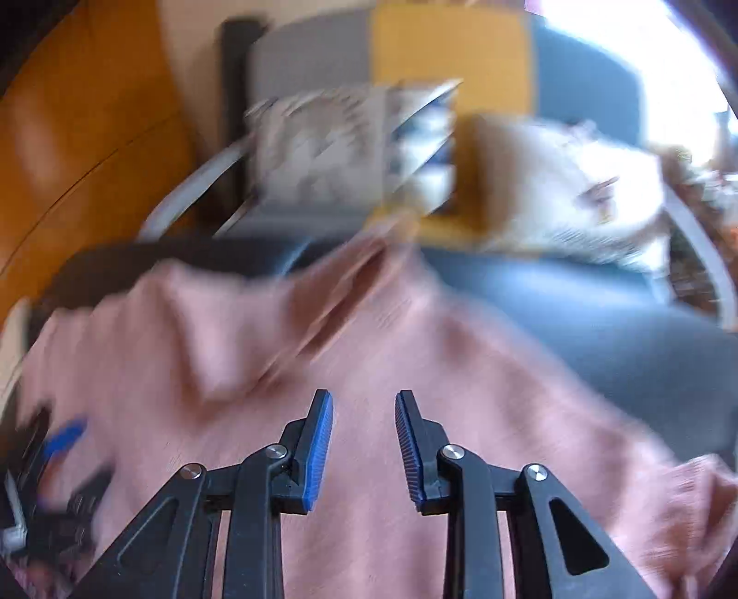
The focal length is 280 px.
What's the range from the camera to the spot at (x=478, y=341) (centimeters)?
approximately 17.4 centimeters

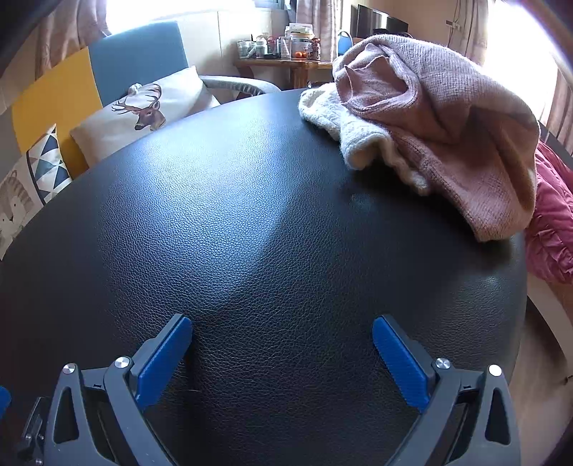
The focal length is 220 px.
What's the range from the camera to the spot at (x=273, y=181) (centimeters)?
approximately 19.1 centimeters

